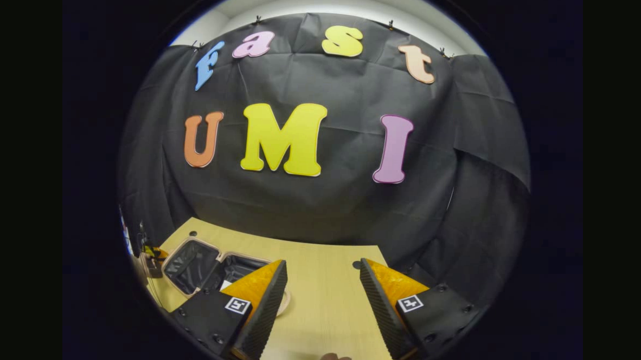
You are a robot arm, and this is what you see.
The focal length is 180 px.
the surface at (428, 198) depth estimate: 75 centimetres
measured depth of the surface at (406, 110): 61 centimetres
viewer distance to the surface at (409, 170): 69 centimetres
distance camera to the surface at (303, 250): 70 centimetres
